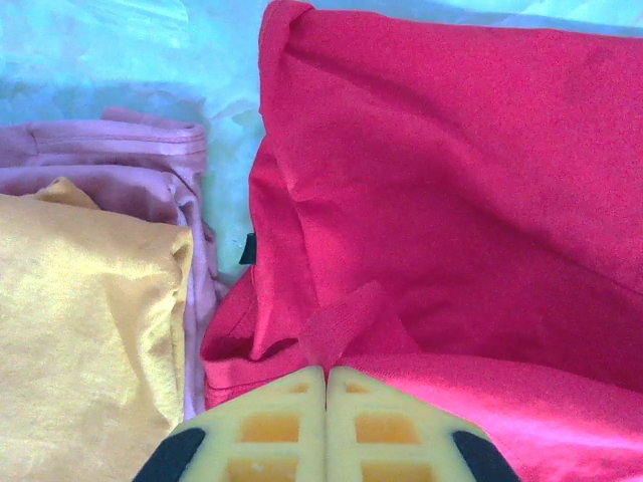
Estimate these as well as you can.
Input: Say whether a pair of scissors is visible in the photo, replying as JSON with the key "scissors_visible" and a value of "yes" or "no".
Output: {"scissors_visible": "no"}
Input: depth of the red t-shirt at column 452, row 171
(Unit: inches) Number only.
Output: 7.5
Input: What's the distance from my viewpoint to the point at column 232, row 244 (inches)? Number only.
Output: 8.8
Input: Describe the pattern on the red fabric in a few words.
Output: Plain solid color, no print
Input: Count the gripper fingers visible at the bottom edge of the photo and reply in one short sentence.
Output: There are two gripper fingers.
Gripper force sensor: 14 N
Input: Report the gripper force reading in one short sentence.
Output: The gripper force reading is 14 N.
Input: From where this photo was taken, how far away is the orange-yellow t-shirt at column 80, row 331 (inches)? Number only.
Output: 7.5
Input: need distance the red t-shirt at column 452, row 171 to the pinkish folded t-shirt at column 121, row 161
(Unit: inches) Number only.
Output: 6.4
